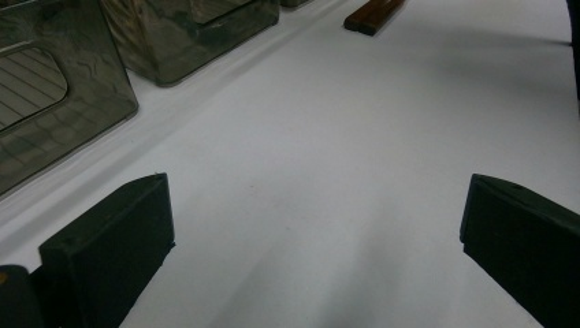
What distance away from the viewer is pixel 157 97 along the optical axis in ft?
0.684

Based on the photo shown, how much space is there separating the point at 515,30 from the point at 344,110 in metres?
0.256

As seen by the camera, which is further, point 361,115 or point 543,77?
point 543,77

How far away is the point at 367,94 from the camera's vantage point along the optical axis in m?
0.226

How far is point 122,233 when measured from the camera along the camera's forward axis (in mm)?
62

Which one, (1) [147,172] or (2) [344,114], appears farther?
(2) [344,114]

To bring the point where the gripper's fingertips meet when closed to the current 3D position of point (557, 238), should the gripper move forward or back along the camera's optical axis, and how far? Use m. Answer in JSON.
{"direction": "back", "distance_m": 0.053}

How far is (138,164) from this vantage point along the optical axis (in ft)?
0.552

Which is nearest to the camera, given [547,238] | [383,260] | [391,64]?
[547,238]

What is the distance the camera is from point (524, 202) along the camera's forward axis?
0.223 feet

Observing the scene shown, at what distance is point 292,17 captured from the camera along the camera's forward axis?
30.9 centimetres

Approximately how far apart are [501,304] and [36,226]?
0.216 metres

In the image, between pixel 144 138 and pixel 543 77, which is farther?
pixel 543 77

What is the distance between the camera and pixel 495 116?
0.218 meters

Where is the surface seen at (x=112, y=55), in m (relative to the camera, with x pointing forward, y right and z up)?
(0.163, -0.098, 0.060)

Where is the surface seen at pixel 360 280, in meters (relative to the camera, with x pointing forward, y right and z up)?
(0.132, 0.031, -0.052)

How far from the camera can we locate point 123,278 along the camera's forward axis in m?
0.063

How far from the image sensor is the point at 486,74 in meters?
0.258

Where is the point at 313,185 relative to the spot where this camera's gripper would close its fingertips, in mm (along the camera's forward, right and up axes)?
(52, 4, -4)

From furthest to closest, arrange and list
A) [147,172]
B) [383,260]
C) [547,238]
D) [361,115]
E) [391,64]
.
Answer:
[391,64]
[361,115]
[147,172]
[383,260]
[547,238]

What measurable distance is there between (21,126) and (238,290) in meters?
0.128

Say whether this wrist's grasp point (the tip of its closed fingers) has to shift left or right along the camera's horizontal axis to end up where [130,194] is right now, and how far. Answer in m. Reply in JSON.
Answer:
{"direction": "left", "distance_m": 0.047}

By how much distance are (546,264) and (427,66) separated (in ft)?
0.767

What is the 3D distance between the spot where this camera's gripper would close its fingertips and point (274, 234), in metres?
0.045

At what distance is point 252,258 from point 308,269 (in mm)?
26

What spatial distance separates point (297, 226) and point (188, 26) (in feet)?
0.510

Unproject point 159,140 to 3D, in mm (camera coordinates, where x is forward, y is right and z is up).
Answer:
(182, -80, 15)
